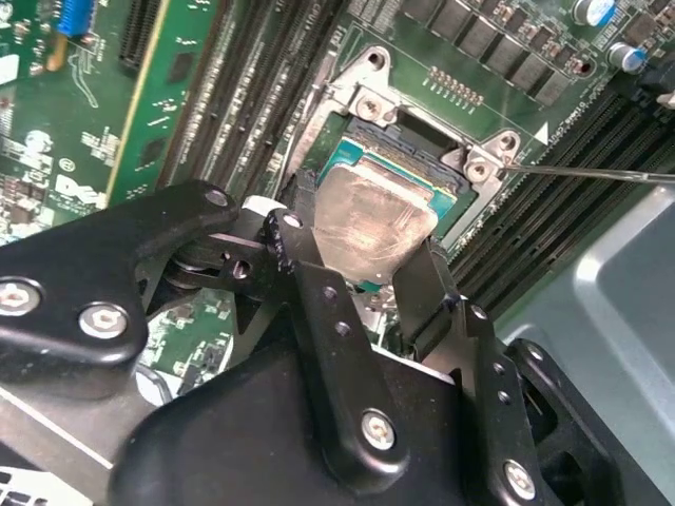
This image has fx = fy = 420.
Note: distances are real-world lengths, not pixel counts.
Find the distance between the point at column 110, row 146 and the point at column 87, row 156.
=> 1.1 cm
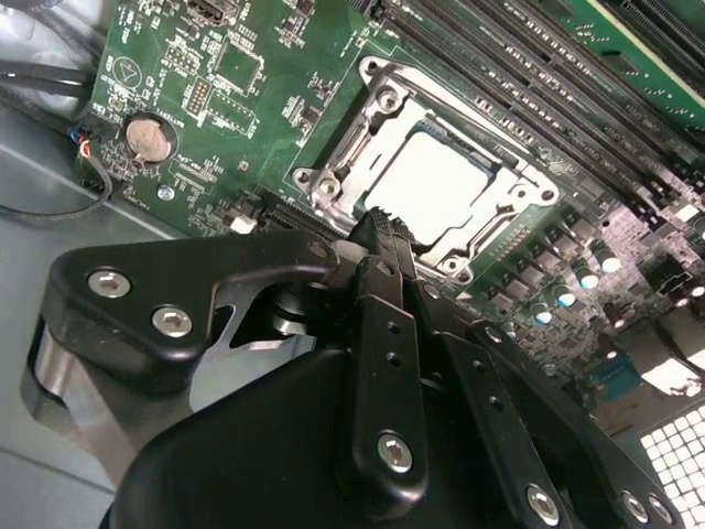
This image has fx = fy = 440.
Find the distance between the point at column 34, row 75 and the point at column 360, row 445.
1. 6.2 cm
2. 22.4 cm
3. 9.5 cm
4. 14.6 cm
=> 2.
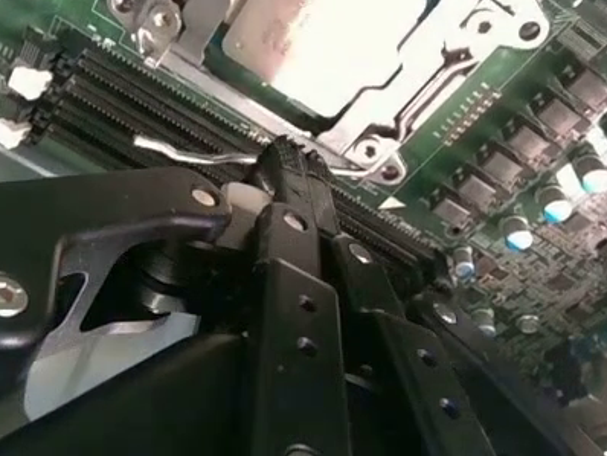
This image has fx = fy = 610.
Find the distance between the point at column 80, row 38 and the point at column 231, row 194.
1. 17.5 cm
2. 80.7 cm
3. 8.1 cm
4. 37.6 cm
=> 3.
